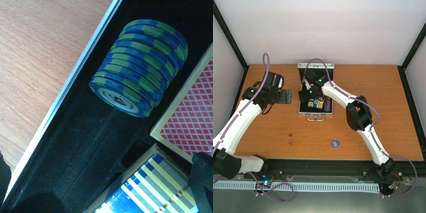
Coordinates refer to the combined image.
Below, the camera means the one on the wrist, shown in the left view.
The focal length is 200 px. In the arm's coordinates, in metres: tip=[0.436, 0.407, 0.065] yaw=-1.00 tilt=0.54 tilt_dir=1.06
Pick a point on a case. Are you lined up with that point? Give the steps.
Case: at (86, 143)
Spot straight below the gripper: (112, 146)
Offset right in the picture ≈ -0.019 m
Offset up in the picture ≈ 0.000 m
Picture right, in the arm's axes = (cos(yaw), sin(yaw)) = (cos(-1.00), sin(-1.00)) = (0.540, -0.841)
Picture up, in the arm's axes = (-sin(yaw), cos(yaw)) = (0.841, 0.540)
Move = offset right × picture right + offset up × picture up = -0.019 × (0.540, -0.841) + 0.000 × (0.841, 0.540) = (-0.010, 0.016) m
Target = tip + move = (0.436, 0.407) + (-0.010, 0.016) = (0.426, 0.423) m
Length of the move = √((-0.010)² + 0.016²) = 0.019 m
Lined up (within 0.02 m)? 0.019 < 0.02, so yes
